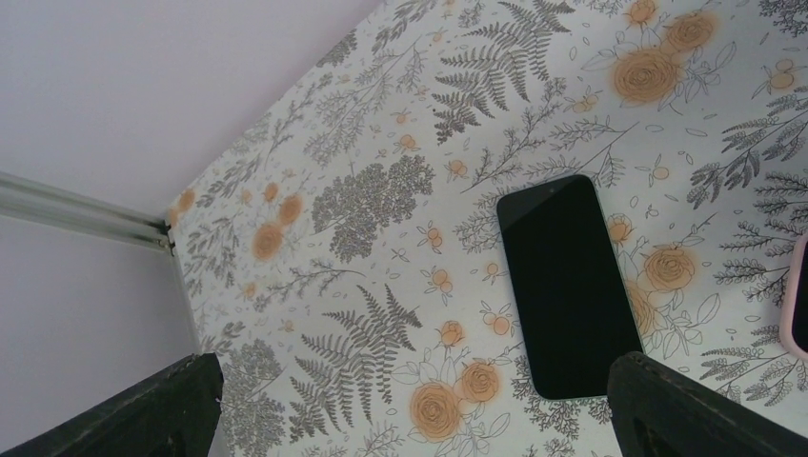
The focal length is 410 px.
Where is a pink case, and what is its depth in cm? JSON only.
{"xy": [786, 337], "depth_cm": 22.5}
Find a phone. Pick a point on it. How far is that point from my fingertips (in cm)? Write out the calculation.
Where the fingertips would meet: at (413, 376), depth ≈ 9.5 cm
Phone: at (576, 318), depth ≈ 26.9 cm
Forward = object depth - fingertip depth = 26.9 - 9.5 = 17.4 cm
Right of the fingertips ≈ 11.0 cm
Down from the fingertips ≈ 2.5 cm
Distance = √(forward² + right² + down²) = √(17.4² + 11.0² + 2.5²) = 20.7 cm
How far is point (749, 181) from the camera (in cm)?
25.3
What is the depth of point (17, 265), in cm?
38.3
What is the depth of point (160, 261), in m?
0.526
